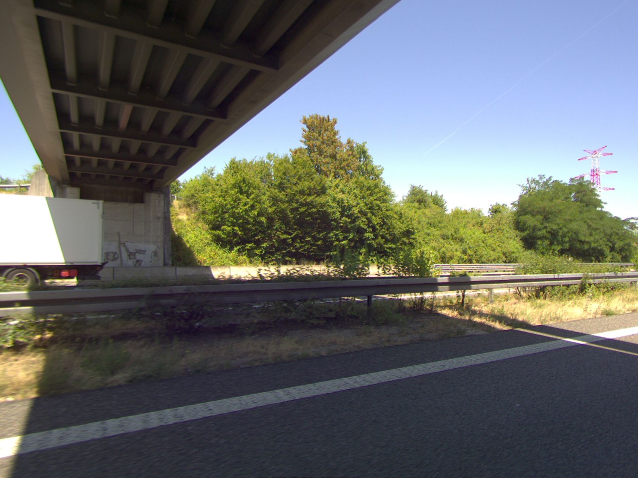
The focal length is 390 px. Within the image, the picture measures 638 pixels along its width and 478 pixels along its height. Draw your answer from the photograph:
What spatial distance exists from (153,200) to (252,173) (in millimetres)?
10078

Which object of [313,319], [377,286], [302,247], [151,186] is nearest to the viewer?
[313,319]

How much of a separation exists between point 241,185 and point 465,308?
24.7 metres

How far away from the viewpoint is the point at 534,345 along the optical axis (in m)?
5.97

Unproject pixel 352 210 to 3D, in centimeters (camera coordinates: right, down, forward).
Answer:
(291, -237, 3453)

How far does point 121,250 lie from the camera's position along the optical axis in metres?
16.1

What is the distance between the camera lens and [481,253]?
4259cm

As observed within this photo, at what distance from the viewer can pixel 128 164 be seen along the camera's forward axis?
21.6 metres

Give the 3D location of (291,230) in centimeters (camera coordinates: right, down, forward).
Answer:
(-248, -68, 3458)

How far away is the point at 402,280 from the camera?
8408 millimetres

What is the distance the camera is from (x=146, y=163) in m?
21.6

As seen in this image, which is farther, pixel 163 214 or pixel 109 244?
pixel 163 214

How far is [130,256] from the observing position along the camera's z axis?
16.3 m

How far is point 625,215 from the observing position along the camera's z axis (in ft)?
196

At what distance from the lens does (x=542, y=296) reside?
34.1 feet

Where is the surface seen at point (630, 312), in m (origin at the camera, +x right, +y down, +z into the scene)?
(7.09, 1.61, 9.22)

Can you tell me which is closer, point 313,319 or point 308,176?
point 313,319

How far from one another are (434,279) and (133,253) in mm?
12780

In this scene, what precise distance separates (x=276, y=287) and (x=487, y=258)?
40.2 m

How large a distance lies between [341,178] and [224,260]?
13.4 m

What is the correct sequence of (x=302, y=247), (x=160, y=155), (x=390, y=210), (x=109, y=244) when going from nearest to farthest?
(x=109, y=244) < (x=160, y=155) < (x=302, y=247) < (x=390, y=210)

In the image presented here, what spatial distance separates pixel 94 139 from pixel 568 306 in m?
17.5

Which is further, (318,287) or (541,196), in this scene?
(541,196)
